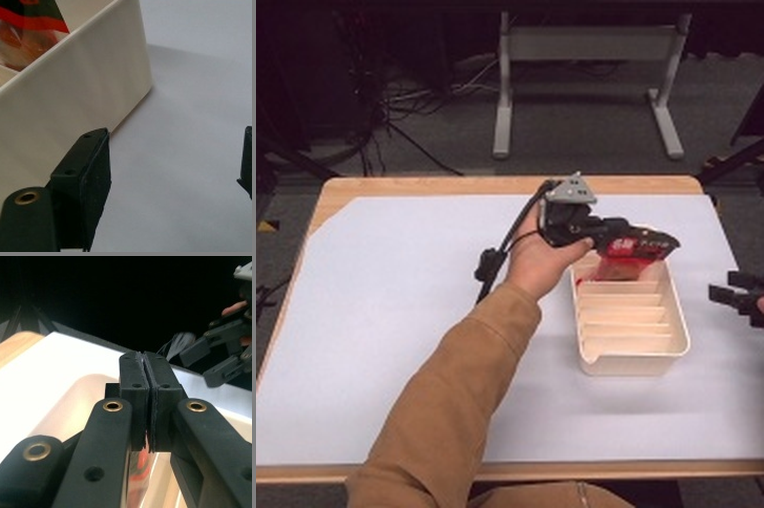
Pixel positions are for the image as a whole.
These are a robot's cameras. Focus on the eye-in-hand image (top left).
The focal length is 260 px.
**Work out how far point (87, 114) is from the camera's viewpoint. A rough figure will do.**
0.18 m

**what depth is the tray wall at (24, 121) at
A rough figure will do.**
0.14 m

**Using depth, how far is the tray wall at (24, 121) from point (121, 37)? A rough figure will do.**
0.08 m

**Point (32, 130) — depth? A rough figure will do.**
0.15 m

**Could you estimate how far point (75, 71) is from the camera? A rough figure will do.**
0.16 m

